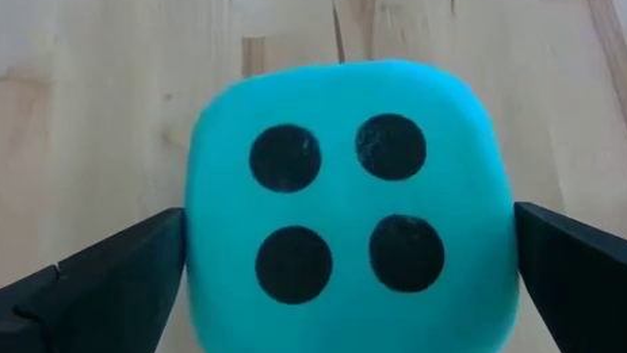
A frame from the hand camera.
Give me the direct distance from the spot at pixel column 141, row 350 to the spot at pixel column 435, row 60. (in millimetres) Format: JSON
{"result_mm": 166}

What distance is the spot at pixel column 141, row 350 from the camera at (millimetres)? Format: JSON
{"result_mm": 87}

Work out which of the spot at pixel column 554, row 72 and the spot at pixel column 178, row 236 is closer to the camera. Format: JSON
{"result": "spot at pixel column 178, row 236"}

Taking depth into account, what's the distance between the spot at pixel column 457, row 0 and the spot at pixel column 554, row 72 (millimetres)? Format: JSON
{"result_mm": 55}

Now find how far the spot at pixel column 442, row 222 is from the spot at pixel column 178, row 236. (in millimetres) Format: JSON
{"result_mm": 60}

Is the spot at pixel column 457, row 0 set back farther from the camera than the spot at pixel column 221, row 333? Format: JSON
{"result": true}

